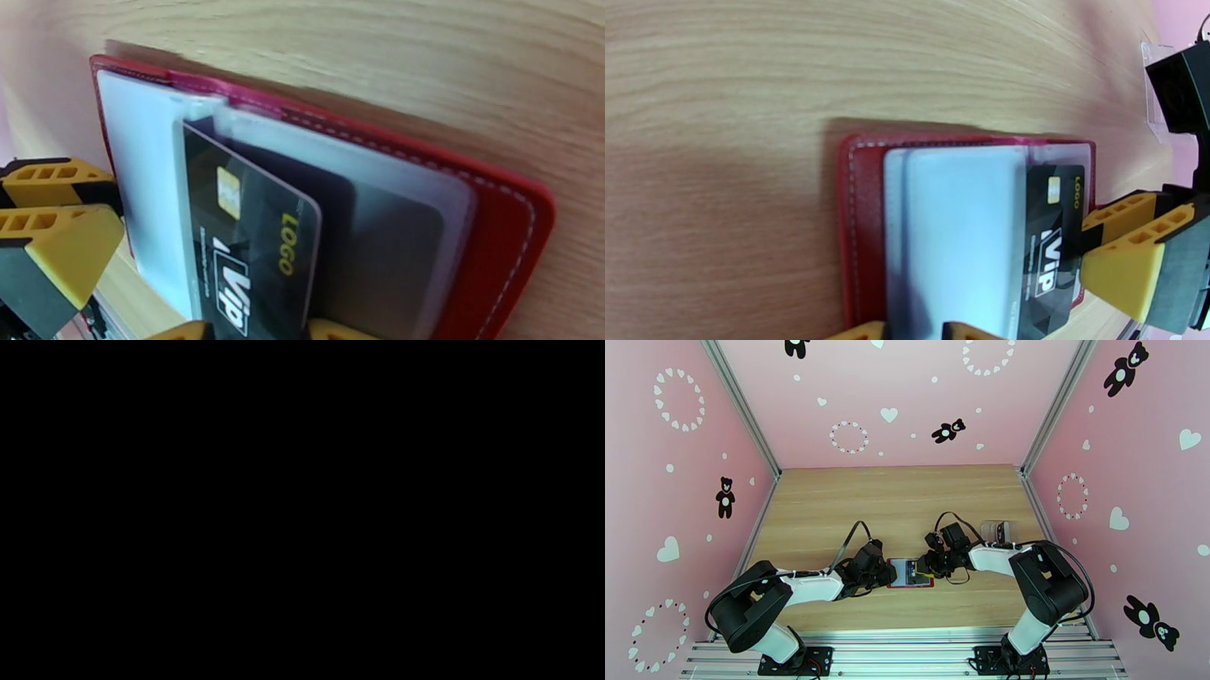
The black credit card seen at 258,259 within 5.4 centimetres of the fingers' ends?
A: No
B: Yes
B
